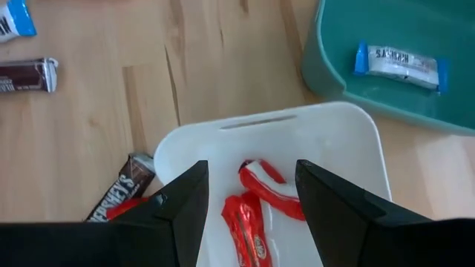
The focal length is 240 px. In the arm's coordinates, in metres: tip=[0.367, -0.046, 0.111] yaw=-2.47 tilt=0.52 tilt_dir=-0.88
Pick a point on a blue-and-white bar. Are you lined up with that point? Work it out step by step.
Blue-and-white bar: at (401, 62)
Where the gripper would land: (250, 171)
Offset right in the image ≈ 0.136 m
Offset up in the image ≈ 0.096 m
Image right, in the arm's axes = (cos(yaw), sin(yaw)) = (cos(-2.47), sin(-2.47)) = (-0.783, -0.622)
Image up, in the arm's axes = (-sin(yaw), cos(yaw)) = (0.622, -0.783)
Move = offset right × image right + offset up × image up = 0.136 × (-0.783, -0.622) + 0.096 × (0.622, -0.783) = (-0.047, -0.160) m
Target = tip + move = (0.367, -0.046) + (-0.047, -0.160) = (0.320, -0.206) m
Distance to move = √((-0.047)² + (-0.160)²) = 0.167 m
Lined up (within 0.02 m)? 0.167 ≥ 0.02, so no
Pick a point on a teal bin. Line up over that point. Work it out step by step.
Teal bin: at (334, 82)
Where the gripper would land: (250, 171)
Offset right in the image ≈ 0.055 m
Offset up in the image ≈ 0.060 m
Image right, in the arm's axes = (cos(yaw), sin(yaw)) = (cos(-2.47), sin(-2.47)) = (-0.783, -0.622)
Image up, in the arm's axes = (-sin(yaw), cos(yaw)) = (0.622, -0.783)
Move = offset right × image right + offset up × image up = 0.055 × (-0.783, -0.622) + 0.060 × (0.622, -0.783) = (-0.006, -0.081) m
Target = tip + move = (0.367, -0.046) + (-0.006, -0.081) = (0.361, -0.127) m
Distance to move = √((-0.006)² + (-0.081)²) = 0.081 m
Lined up before moving (within 0.02 m)? 0.081 ≥ 0.02, so no
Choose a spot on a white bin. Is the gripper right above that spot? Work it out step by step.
White bin: at (349, 149)
Where the gripper would land: (250, 171)
Offset right in the image ≈ 0.071 m
Offset up in the image ≈ 0.016 m
Image right, in the arm's axes = (cos(yaw), sin(yaw)) = (cos(-2.47), sin(-2.47)) = (-0.783, -0.622)
Image up, in the arm's axes = (-sin(yaw), cos(yaw)) = (0.622, -0.783)
Move = offset right × image right + offset up × image up = 0.071 × (-0.783, -0.622) + 0.016 × (0.622, -0.783) = (-0.046, -0.057) m
Target = tip + move = (0.367, -0.046) + (-0.046, -0.057) = (0.321, -0.103) m
Distance to move = √((-0.046)² + (-0.057)²) = 0.073 m
Lined up (within 0.02 m)? 0.073 ≥ 0.02, so no
